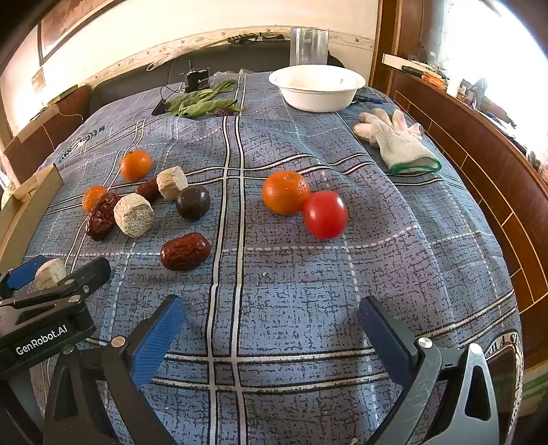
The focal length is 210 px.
How wide is the tomato at [324, 211], so I know how far to open the claw in cm? Tell me briefly. Around 2.9 centimetres, I'd say.
